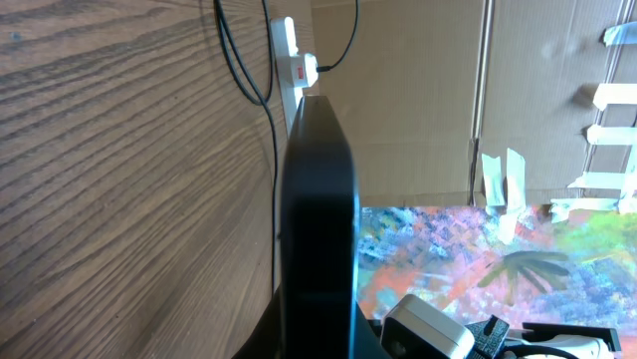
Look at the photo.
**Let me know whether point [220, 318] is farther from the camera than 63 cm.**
no

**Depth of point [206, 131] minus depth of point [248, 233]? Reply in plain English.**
I'd say -8.7 cm.

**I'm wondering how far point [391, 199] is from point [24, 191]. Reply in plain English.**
My estimate is 94.7 cm.

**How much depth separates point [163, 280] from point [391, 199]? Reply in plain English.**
Depth difference is 78.5 cm.

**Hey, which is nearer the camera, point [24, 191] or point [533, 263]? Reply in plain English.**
That would be point [24, 191].

